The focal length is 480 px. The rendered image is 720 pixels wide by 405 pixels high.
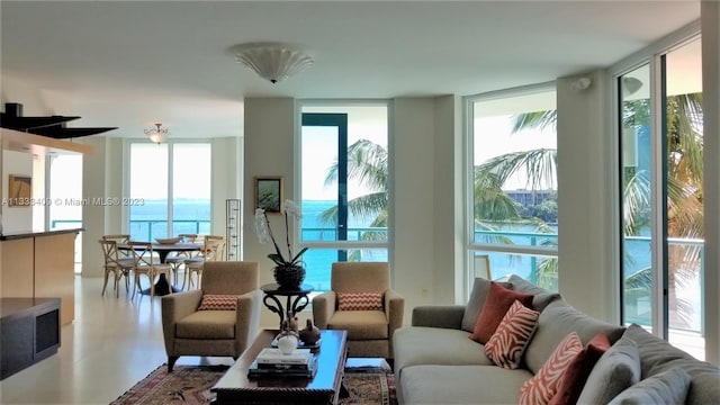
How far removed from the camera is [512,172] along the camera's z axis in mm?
5375

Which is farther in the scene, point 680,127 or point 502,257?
point 502,257

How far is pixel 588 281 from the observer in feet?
14.9

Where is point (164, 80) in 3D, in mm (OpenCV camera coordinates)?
(-1954, -1222, 4824)

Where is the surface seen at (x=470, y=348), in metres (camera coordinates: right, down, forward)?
(0.71, 0.93, 3.08)

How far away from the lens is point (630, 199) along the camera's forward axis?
4191mm

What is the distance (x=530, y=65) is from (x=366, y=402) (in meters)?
3.17

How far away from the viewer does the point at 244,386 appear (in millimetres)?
2504

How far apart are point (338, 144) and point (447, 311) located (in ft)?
9.21

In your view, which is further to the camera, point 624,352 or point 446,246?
point 446,246

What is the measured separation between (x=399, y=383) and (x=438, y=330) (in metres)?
0.82

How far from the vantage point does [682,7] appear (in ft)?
9.84

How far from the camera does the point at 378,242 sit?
229 inches

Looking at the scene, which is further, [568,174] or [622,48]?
[568,174]

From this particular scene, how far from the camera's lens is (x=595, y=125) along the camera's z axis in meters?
4.49

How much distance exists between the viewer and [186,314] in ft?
13.7

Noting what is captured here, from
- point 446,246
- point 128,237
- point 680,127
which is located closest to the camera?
point 680,127

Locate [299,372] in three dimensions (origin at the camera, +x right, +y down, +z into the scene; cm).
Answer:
(-33, 94, 266)

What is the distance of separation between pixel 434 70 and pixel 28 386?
417 centimetres

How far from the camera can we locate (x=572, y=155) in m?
4.69

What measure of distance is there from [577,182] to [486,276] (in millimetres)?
1506

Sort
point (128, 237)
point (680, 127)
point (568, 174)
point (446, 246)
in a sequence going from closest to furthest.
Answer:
1. point (680, 127)
2. point (568, 174)
3. point (446, 246)
4. point (128, 237)

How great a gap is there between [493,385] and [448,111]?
372cm
